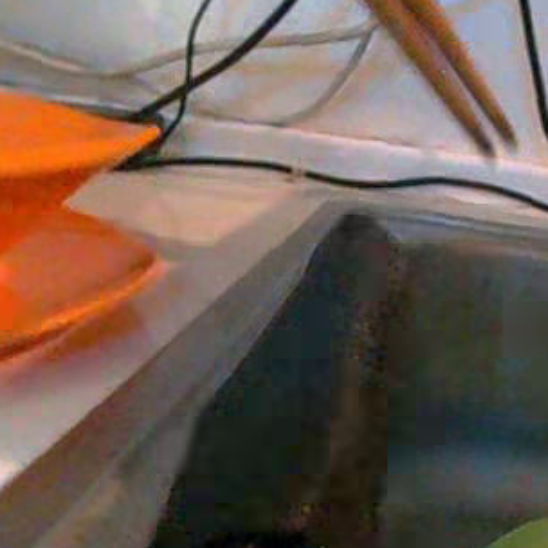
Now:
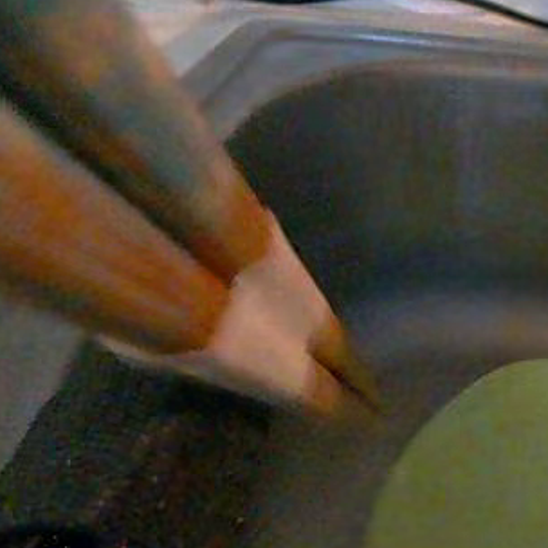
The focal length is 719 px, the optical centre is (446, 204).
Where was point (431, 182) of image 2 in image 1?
[477, 346]
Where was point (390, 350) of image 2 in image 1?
[428, 501]
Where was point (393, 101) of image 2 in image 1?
[451, 273]
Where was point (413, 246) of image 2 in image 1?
[456, 403]
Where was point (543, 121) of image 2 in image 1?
out of view
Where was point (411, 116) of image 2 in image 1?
[465, 286]
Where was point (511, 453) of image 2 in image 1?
out of view
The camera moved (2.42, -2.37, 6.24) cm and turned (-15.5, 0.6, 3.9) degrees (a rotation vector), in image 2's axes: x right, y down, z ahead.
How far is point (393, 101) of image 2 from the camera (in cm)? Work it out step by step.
In image 1: (451, 273)
Lens distortion: small
Corrected for the turn = (451, 273) rotated by (15.5, -0.6, -3.9) degrees = (441, 77)
Parallax in x = 441 - 393 = 48 px
Pixels from centre = 441 - 446 = -5 px
Depth = (focal length * move right - pixels from centre * move ahead) / parallax = (719 * 2.42 - (-5) * 6.24) / 48 = (1739.98 - (-31.2)) / 48 = 1771.18 / 48 = 36.9 cm
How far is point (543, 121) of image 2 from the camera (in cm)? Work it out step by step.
In image 1: out of view, so can't triangulate
Depth ~ 39.7 cm
